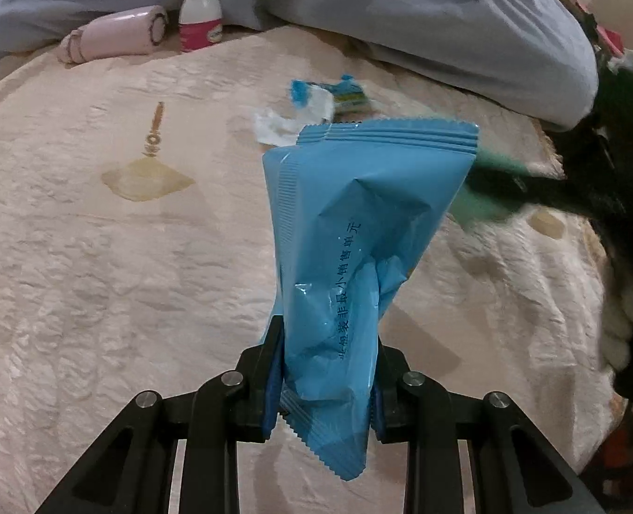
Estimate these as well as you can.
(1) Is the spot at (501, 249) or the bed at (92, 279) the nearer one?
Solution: bed at (92, 279)
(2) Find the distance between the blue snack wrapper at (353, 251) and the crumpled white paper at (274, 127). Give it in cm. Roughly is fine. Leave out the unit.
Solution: 19
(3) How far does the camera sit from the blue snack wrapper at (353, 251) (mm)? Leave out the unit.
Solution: 76
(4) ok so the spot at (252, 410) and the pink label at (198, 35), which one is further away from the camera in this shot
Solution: pink label at (198, 35)
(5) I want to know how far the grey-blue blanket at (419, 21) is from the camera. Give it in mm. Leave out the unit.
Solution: 201
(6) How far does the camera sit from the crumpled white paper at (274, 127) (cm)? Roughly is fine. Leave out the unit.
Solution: 23
